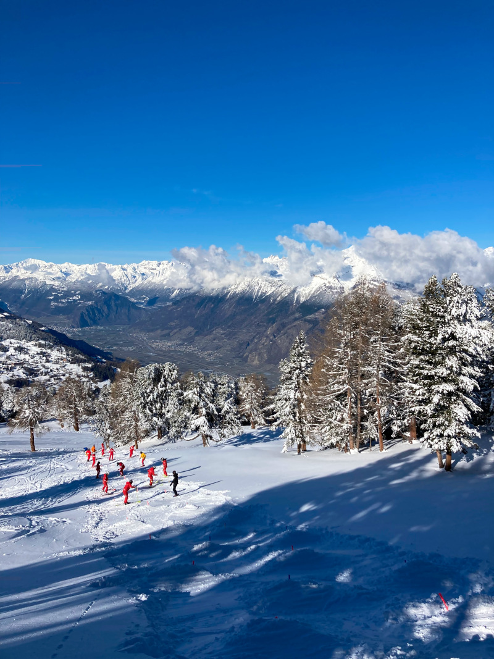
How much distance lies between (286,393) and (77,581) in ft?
75.6

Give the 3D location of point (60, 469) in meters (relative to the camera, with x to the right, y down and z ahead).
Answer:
(-15.91, 11.92, 30.00)

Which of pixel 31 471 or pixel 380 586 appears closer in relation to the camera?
pixel 380 586

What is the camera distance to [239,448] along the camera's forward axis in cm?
3731

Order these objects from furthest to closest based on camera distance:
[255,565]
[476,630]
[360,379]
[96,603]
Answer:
[360,379]
[255,565]
[96,603]
[476,630]

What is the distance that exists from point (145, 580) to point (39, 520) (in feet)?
32.9

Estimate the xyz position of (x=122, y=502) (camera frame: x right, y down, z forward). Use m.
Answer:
(-7.22, 10.03, 20.36)

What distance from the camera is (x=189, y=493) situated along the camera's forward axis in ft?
68.5

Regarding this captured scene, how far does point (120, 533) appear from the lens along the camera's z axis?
15.9 m

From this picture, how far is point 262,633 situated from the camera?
8414 mm

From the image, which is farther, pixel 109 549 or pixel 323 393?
pixel 323 393

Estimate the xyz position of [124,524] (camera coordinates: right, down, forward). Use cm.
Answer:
(-595, 944, 1703)

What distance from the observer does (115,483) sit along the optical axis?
2470 centimetres

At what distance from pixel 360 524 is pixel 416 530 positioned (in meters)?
2.21

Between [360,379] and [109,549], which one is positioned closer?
[109,549]

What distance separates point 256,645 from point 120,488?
58.6 ft

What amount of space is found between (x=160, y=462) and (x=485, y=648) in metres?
26.1

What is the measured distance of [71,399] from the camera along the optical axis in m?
65.2

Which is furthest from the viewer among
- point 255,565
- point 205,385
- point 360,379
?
point 205,385

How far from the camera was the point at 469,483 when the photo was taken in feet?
59.6

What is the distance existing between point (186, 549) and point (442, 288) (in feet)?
63.8

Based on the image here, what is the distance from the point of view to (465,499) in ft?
52.8

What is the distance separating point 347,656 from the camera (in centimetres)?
747
